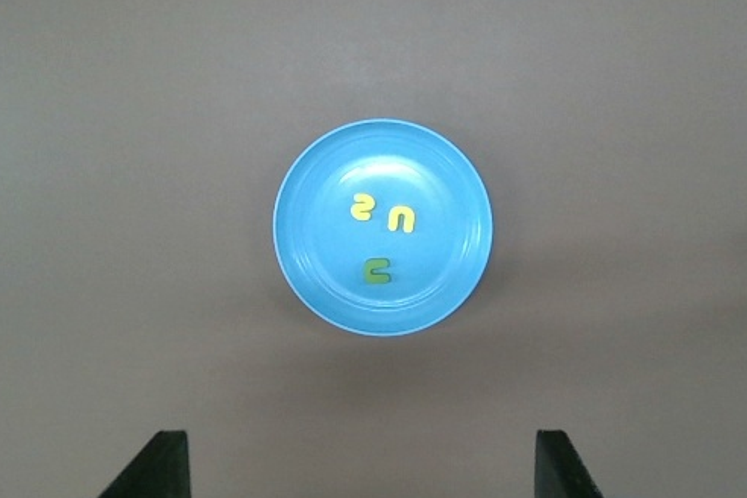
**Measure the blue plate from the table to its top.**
2.1 centimeters

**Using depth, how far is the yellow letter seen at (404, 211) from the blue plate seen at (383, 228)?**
2.5 centimeters

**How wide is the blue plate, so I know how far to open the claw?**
19.6 centimeters

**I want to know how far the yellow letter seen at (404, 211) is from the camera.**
54.5 centimeters

